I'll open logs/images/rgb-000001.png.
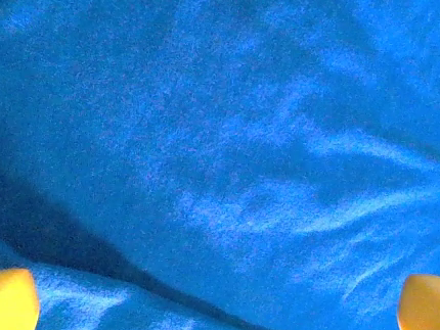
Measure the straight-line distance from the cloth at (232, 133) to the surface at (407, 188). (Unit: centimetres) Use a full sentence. A string stretched from the cloth at (232, 133) to the surface at (407, 188) would measure 11.6cm.
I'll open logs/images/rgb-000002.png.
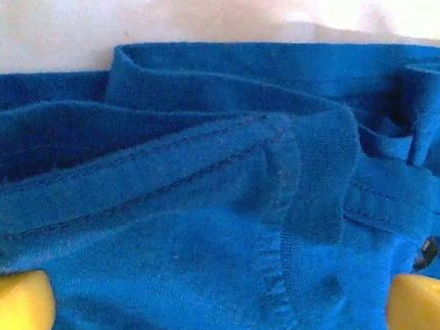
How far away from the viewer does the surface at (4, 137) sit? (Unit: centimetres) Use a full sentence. Looking through the camera, the surface at (4, 137) is about 7.7cm away.
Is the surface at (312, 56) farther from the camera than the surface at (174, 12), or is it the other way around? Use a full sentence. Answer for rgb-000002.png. Out of the surface at (312, 56) and the surface at (174, 12), the one further from the camera is the surface at (312, 56).
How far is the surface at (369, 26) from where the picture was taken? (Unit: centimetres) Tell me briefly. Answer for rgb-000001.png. The surface at (369, 26) appears at a camera distance of 15.6cm.
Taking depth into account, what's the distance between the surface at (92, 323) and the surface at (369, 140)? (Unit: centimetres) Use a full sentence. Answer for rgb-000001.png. Measured in 3D, the distance from the surface at (92, 323) to the surface at (369, 140) is 13.3cm.
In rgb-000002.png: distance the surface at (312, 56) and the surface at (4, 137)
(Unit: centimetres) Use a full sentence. The surface at (312, 56) and the surface at (4, 137) sit about 8.6cm from each other.
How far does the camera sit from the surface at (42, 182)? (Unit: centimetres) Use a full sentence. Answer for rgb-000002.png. Looking through the camera, the surface at (42, 182) is about 7.8cm away.
